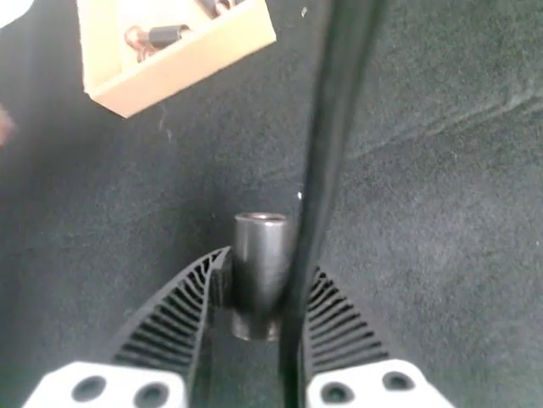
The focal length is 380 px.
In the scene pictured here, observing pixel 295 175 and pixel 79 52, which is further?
pixel 79 52

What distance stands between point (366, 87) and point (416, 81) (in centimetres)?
3.1

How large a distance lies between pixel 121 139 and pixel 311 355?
0.316m

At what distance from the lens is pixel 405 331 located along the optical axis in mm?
212

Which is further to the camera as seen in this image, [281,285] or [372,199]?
[372,199]

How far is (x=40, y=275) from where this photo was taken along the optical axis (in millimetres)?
344

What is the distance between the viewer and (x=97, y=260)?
1.051 feet

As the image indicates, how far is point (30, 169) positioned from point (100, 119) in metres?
0.096

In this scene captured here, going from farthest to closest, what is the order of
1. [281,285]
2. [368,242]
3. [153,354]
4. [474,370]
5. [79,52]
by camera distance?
1. [79,52]
2. [368,242]
3. [474,370]
4. [281,285]
5. [153,354]

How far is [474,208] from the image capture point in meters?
0.215

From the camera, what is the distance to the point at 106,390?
0.232 feet

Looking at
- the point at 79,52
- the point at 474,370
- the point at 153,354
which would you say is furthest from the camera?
the point at 79,52

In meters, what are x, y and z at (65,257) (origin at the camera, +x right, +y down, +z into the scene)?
(-0.188, 0.047, 0.336)

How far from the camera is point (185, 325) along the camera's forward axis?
9.1 centimetres

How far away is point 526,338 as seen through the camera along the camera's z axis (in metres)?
0.190

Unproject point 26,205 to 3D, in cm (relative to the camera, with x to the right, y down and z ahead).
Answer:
(-24.9, 0.1, 37.6)

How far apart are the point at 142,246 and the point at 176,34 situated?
17.7 cm

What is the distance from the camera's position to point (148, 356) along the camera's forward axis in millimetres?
82

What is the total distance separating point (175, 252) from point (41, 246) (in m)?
0.154

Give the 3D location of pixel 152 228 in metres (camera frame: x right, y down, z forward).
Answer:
(-0.102, 0.019, 0.306)

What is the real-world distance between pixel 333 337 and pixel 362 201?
0.161 metres

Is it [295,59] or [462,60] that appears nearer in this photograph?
[462,60]

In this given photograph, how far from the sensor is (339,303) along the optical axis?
99 millimetres
